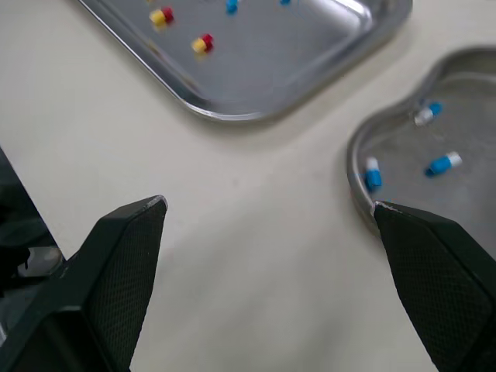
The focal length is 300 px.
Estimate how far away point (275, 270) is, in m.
0.163
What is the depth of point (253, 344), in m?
0.137
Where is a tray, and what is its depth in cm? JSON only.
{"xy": [460, 83], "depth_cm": 21.5}
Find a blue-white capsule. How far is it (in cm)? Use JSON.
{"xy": [373, 173], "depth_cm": 17.6}
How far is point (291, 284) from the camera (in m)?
0.158
